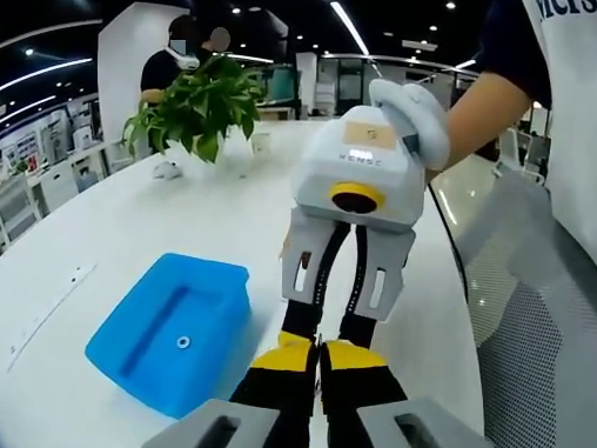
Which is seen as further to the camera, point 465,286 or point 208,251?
point 208,251

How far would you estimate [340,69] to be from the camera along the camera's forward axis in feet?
18.126

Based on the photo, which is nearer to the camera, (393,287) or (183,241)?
(393,287)

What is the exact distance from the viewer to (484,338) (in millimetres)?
244

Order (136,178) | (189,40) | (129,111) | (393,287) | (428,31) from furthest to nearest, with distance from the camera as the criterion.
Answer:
(428,31) → (129,111) → (189,40) → (136,178) → (393,287)

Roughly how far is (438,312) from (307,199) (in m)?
0.224

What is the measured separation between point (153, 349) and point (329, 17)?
521.2cm

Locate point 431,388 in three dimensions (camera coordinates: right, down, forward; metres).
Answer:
(0.120, 0.152, 0.166)

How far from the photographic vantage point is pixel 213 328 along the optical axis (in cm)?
19.1

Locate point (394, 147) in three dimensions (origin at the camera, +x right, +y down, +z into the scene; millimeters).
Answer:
(45, -36, 107)

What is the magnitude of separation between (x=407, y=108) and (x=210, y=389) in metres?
0.263

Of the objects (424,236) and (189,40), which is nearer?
(424,236)

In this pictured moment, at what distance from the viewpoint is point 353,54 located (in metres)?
5.247

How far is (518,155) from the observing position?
1.440 meters

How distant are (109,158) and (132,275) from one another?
116.96 inches

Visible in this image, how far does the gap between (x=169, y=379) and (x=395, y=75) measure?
6845 millimetres

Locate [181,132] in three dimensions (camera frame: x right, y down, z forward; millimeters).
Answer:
(-274, -213, 505)

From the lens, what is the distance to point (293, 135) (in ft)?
3.722

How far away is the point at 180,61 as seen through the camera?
1.126 metres

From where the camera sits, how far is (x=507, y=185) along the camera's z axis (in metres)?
0.264

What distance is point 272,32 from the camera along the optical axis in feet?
4.662

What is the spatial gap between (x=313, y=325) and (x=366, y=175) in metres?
0.101

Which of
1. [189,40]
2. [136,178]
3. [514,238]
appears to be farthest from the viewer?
[189,40]
